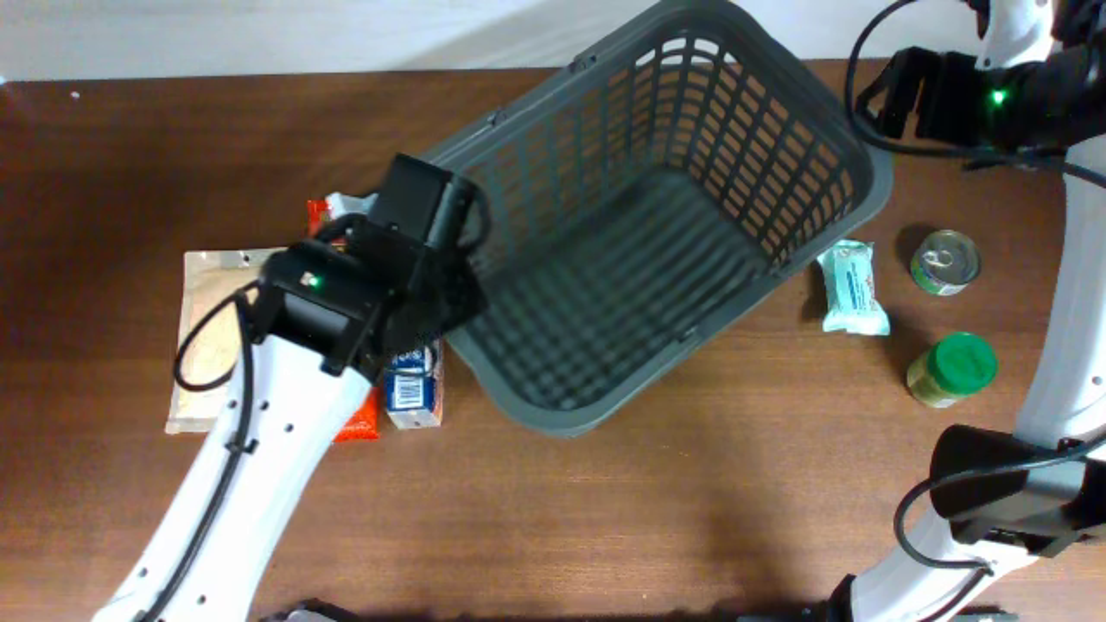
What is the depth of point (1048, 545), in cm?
50.3
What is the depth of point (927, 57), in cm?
60.5
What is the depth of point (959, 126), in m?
0.60
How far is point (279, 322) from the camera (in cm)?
42.9
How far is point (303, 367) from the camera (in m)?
0.42
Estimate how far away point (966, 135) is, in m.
0.60
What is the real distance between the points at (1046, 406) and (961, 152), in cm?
25.5
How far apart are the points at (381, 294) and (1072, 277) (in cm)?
39.6
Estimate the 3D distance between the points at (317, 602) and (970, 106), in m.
0.67
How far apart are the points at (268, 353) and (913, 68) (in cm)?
51.0
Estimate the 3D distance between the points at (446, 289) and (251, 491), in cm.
24.5
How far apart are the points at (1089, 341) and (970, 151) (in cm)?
23.4
